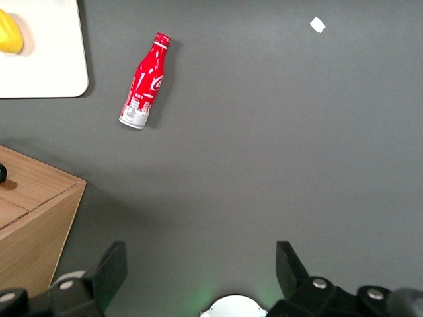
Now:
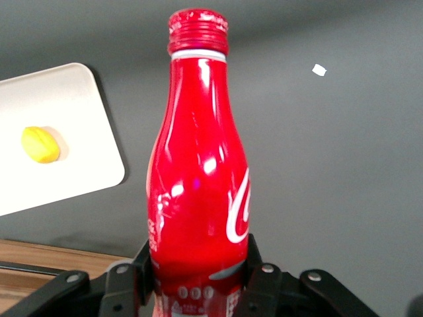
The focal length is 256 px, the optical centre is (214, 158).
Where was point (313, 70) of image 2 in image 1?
[311, 23]
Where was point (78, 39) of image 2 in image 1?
out of view
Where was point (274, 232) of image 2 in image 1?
[229, 189]
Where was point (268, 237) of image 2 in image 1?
[221, 192]
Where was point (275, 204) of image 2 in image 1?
[236, 159]
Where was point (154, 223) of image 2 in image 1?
moved
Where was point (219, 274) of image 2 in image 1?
moved
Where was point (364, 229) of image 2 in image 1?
[323, 210]
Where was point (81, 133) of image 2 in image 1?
[50, 31]
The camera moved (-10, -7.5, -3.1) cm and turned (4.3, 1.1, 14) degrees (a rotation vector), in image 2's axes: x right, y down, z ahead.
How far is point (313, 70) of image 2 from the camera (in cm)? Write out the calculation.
Same point in image 1: (311, 23)
Lens distortion: small
Corrected for the turn = (311, 23) rotated by (-4.3, -1.1, -14) degrees = (270, 29)
Shift in x = 270 − 313 = -43 px
Pixels from centre = 270 − 214 = 56 px
Depth = (focal length × move right − pixels from centre × move ahead) / shift = (256 × (-10) − 56 × (-3.1)) / (-43) = (-2560 − (-173.6)) / (-43) = -2386.4 / (-43) = 55.5 cm
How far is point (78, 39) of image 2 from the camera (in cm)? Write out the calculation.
Same point in image 1: out of view, so can't triangulate
Depth by eye ≈ 51.1 cm
